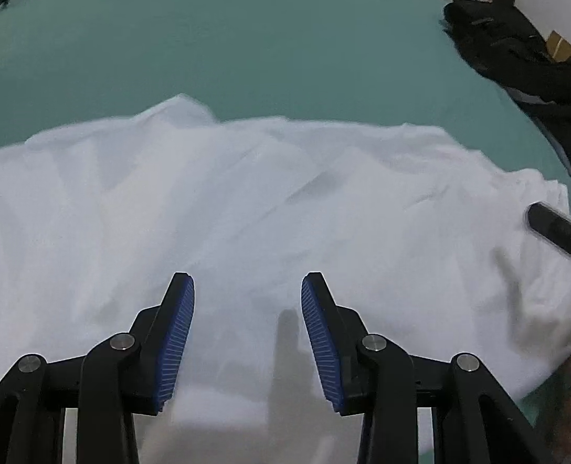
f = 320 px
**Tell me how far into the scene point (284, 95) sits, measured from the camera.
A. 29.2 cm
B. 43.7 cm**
A

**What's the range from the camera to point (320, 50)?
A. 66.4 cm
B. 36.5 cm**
B

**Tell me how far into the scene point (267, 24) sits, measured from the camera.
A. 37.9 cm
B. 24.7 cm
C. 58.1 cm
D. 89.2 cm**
A

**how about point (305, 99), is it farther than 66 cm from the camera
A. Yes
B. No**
B

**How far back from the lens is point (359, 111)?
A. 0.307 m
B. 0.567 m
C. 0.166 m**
A

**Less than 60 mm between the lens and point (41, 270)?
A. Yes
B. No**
B

